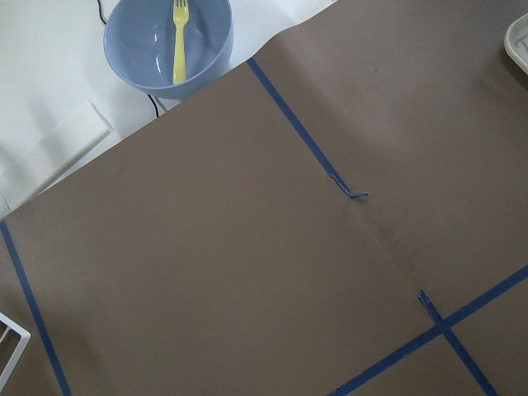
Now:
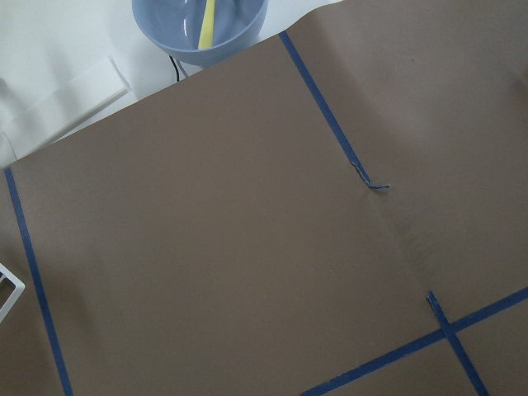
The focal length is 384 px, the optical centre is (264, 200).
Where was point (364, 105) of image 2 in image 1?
[335, 118]
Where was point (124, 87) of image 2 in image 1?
[107, 127]
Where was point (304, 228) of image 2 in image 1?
[292, 244]
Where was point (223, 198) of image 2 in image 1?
[212, 224]
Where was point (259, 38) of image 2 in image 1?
[229, 66]
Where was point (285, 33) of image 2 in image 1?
[253, 59]
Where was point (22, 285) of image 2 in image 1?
[28, 334]
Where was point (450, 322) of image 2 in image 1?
[443, 317]
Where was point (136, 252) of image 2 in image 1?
[134, 288]
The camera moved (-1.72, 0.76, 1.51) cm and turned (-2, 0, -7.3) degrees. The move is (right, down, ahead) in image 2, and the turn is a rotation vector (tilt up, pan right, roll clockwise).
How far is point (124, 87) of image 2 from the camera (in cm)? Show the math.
Match in image 1: (107, 127)
Lens distortion: small
Without the rotation = (107, 127) rotated by (2, 0, 7.3) degrees = (117, 93)
Shift in x = 117 - 124 = -7 px, too small to triangulate
Depth by eye ~ 59.9 cm
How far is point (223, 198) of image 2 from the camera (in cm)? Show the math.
Match in image 1: (212, 224)
Lens distortion: small
Without the rotation = (212, 224) rotated by (2, 0, 7.3) degrees = (210, 204)
Shift in x = 210 - 223 = -13 px
Pixels from centre = 210 - 264 = -54 px
Depth = (focal length * move right - pixels from centre * move ahead) / shift = (384 * (-1.72) - (-54) * 1.51) / (-13) = (-660.48 - (-81.54)) / (-13) = -578.94 / (-13) = 44.5 cm
